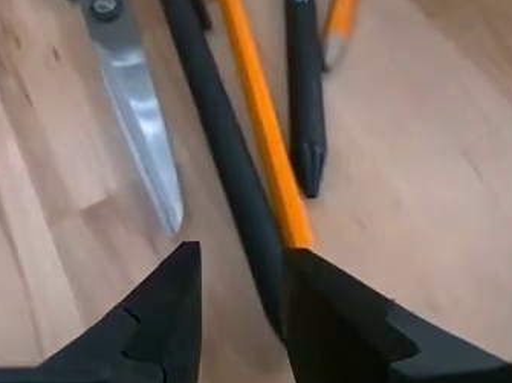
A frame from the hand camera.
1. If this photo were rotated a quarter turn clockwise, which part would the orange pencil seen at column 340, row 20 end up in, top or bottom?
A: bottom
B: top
A
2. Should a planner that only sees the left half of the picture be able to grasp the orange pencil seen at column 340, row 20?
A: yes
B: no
B
